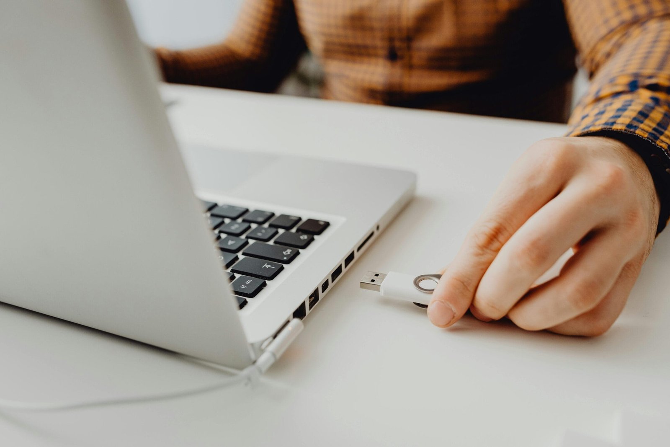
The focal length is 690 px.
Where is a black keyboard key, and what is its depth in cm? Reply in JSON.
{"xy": [271, 252], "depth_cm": 39.9}
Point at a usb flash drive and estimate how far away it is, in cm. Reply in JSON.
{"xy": [402, 286], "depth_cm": 37.9}
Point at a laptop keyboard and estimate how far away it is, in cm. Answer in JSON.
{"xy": [258, 244], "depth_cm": 40.5}
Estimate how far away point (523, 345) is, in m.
0.35
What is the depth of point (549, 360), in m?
0.34
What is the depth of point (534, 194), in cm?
36.0
